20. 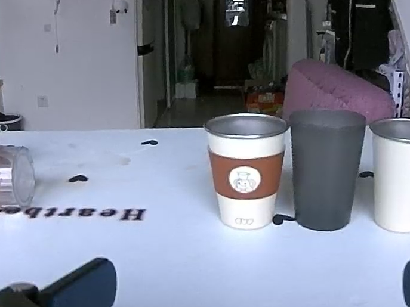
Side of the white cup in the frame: right.
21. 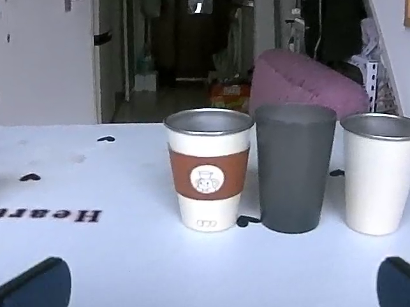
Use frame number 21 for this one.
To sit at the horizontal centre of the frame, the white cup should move left.
